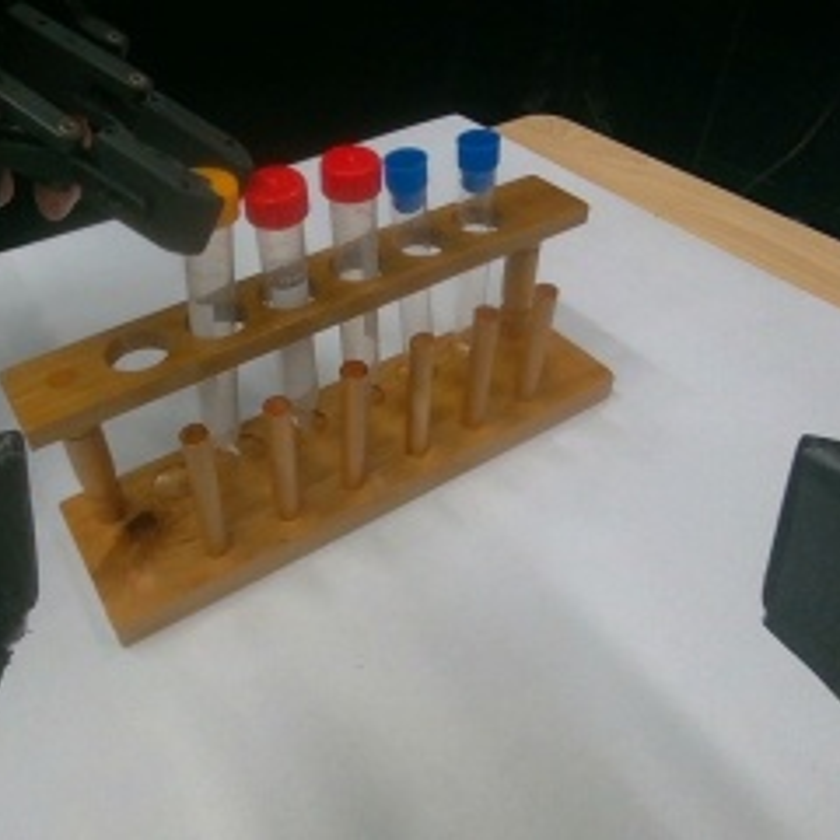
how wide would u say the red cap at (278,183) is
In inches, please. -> 0.7 in.
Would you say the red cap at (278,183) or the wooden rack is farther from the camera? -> The wooden rack.
